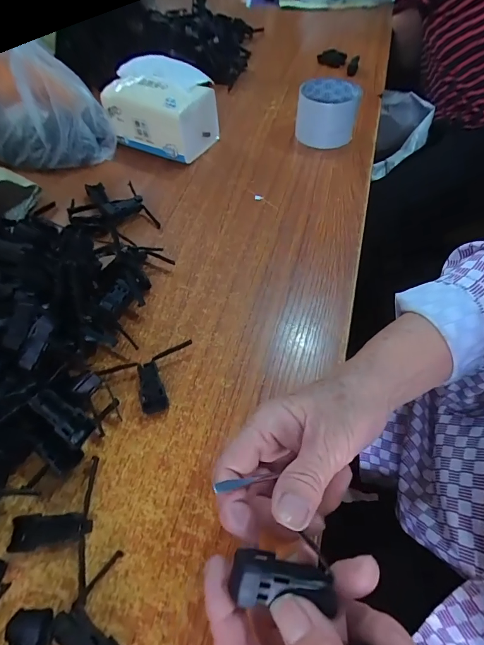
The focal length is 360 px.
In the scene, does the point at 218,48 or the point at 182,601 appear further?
the point at 218,48

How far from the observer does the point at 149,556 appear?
0.236 meters

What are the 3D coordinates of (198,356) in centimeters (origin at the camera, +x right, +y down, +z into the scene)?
(-3.9, 3.1, 32.2)

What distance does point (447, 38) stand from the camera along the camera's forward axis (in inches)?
25.56

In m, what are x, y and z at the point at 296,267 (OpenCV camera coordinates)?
(0.058, -0.060, 0.384)

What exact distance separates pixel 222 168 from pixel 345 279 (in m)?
0.263

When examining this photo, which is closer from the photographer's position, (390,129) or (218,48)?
(218,48)

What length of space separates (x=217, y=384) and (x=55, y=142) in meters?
0.401

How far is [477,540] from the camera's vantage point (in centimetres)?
26.0

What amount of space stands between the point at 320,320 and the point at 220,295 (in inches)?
4.02

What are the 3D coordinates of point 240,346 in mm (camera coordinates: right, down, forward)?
(-1, 22, 329)

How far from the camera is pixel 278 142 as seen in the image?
1.706 ft

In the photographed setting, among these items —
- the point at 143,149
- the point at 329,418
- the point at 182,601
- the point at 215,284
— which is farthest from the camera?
the point at 143,149

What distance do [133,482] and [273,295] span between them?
0.210 meters

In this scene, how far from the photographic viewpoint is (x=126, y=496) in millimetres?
257

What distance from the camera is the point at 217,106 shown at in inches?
20.03

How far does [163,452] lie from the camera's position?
275 millimetres

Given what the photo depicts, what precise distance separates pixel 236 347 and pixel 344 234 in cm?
18.9

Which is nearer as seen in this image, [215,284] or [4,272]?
[4,272]

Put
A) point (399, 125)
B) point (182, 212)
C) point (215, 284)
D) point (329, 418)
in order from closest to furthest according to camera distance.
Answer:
point (329, 418) → point (215, 284) → point (182, 212) → point (399, 125)

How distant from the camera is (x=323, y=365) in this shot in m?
0.318

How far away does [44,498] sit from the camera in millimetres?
255

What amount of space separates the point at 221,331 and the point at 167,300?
0.219 feet
